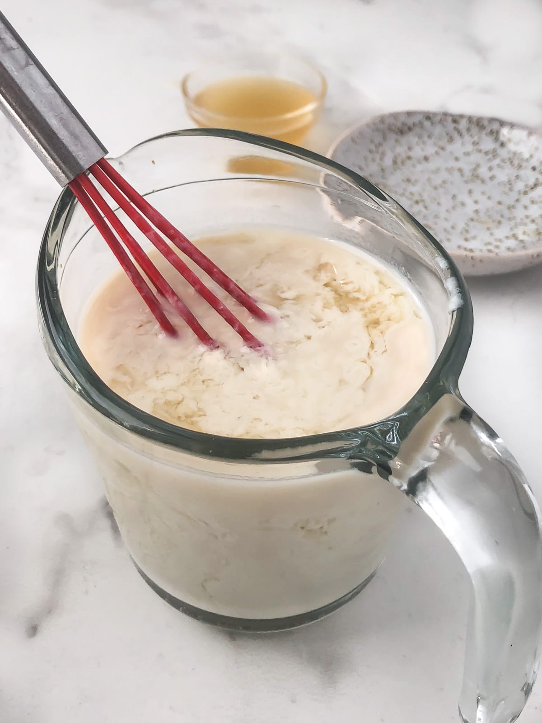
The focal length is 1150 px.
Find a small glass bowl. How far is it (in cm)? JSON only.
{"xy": [257, 68], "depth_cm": 62.6}
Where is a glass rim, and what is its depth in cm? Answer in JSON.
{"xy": [245, 446], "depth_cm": 30.2}
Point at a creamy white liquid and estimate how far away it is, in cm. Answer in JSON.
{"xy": [254, 396], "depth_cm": 35.8}
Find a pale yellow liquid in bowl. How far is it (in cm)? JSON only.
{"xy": [257, 108], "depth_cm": 61.0}
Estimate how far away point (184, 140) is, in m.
0.404
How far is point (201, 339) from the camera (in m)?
0.374
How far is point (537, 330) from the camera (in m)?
0.500
